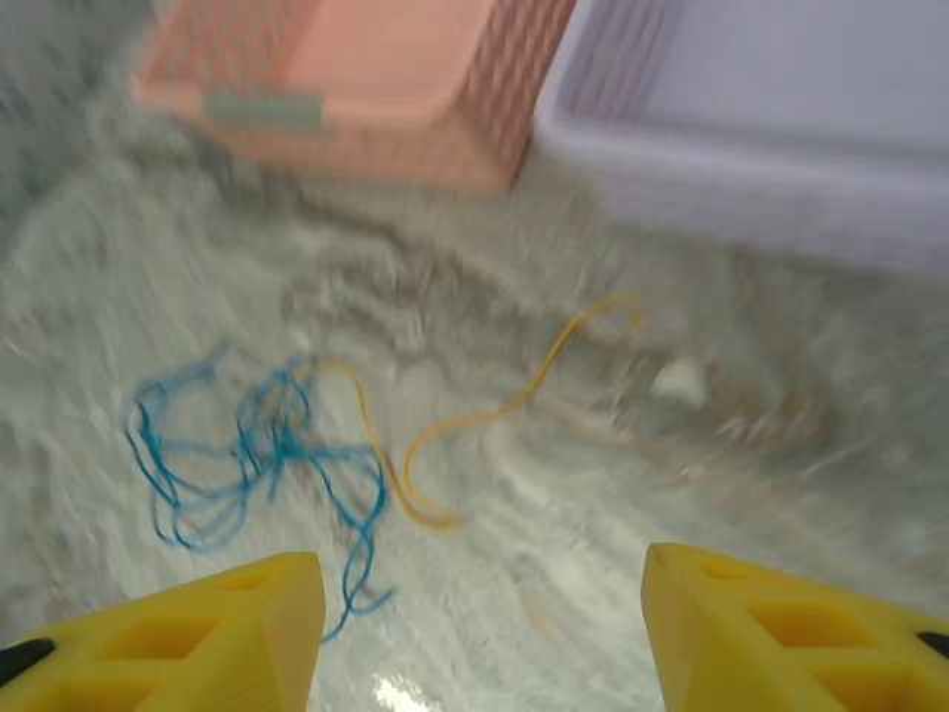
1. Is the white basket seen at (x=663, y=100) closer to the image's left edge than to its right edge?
no
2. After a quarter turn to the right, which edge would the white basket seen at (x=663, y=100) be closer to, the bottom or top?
bottom
